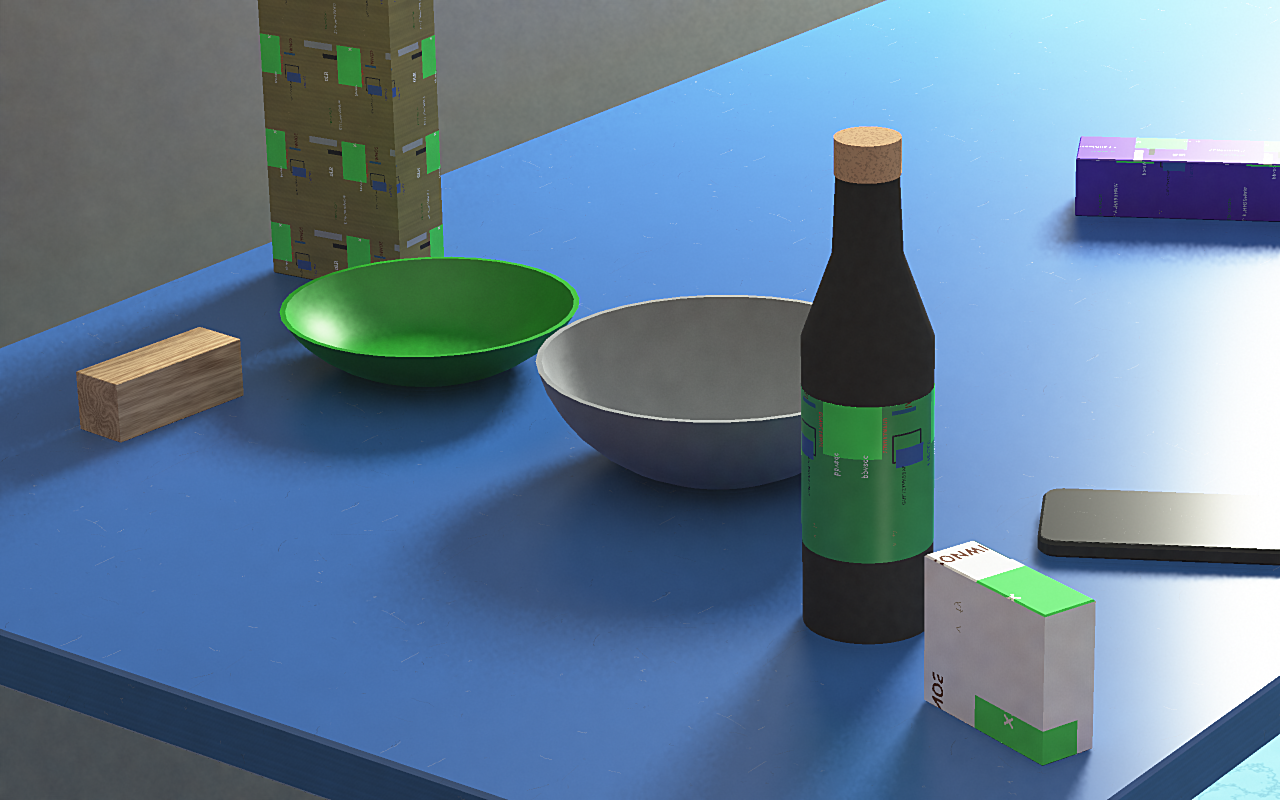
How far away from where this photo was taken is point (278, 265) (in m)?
2.23

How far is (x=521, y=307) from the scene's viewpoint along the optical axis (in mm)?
2123

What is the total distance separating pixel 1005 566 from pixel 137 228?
831mm

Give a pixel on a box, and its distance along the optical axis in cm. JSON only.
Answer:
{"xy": [1009, 652], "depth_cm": 161.7}

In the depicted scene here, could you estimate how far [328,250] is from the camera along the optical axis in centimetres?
220.9

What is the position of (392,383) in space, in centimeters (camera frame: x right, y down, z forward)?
(-13.2, -0.9, 204.1)

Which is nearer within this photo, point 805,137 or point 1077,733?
point 1077,733

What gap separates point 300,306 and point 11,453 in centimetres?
20.0

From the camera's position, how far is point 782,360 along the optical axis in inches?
78.82

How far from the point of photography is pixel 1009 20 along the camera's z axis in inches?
106.97

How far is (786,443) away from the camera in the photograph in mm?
1860

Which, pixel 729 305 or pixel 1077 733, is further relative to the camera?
pixel 729 305

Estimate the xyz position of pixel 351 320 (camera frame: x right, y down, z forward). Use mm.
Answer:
(-160, -44, 2121)

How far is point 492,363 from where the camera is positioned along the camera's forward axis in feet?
6.64

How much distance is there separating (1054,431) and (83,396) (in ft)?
1.66

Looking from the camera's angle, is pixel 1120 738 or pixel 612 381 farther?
pixel 612 381

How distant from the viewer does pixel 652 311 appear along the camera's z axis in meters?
2.01

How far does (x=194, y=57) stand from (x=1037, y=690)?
0.90m
